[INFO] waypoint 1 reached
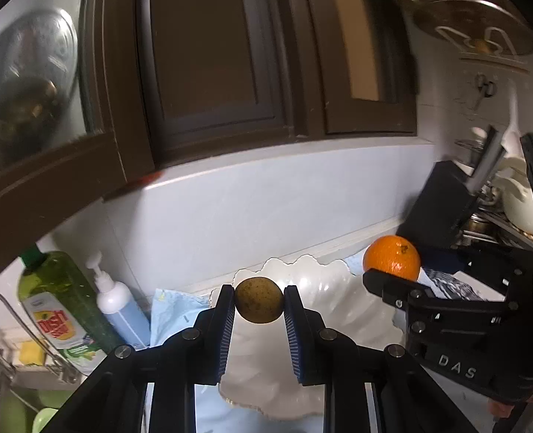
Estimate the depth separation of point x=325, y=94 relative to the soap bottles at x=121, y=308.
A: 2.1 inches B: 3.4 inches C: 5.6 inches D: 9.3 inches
C
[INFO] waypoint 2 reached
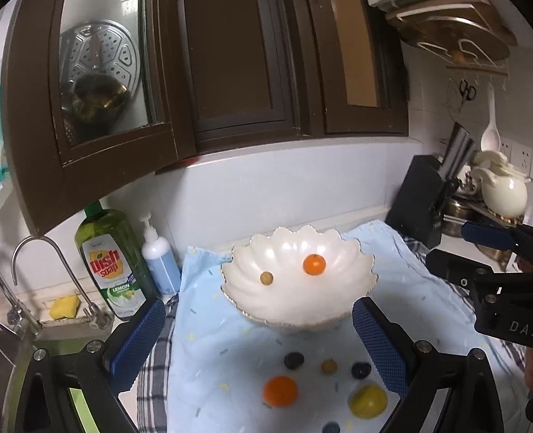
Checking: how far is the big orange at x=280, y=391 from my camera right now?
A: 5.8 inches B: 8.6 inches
B
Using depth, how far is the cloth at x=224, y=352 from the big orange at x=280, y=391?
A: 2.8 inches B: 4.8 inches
B
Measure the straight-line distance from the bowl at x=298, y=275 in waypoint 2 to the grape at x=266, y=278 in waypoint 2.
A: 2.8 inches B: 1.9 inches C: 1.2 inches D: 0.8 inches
A
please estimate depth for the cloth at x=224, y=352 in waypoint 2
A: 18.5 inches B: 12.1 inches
B
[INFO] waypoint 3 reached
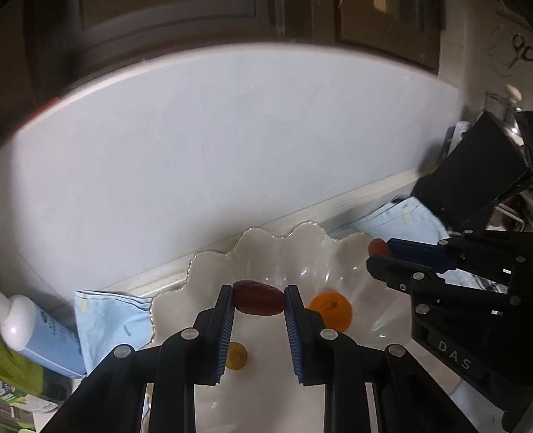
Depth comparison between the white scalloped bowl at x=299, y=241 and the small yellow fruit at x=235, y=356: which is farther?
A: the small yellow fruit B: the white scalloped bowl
B
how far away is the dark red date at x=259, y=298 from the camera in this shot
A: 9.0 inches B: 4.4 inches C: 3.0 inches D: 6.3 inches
B
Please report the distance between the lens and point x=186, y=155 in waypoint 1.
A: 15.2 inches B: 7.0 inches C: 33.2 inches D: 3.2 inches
A
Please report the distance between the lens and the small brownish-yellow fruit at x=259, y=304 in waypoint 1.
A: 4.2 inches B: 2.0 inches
A
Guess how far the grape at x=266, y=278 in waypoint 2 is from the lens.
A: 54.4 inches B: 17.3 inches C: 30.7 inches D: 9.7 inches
B
